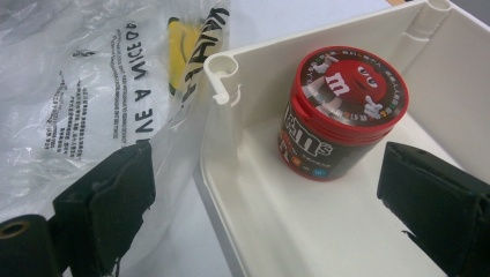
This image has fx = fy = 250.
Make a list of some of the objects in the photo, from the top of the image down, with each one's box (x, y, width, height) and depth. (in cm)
1. white plastic bin: [195, 0, 295, 277], 17.3 cm
2. clear plastic bag: [0, 0, 229, 275], 22.2 cm

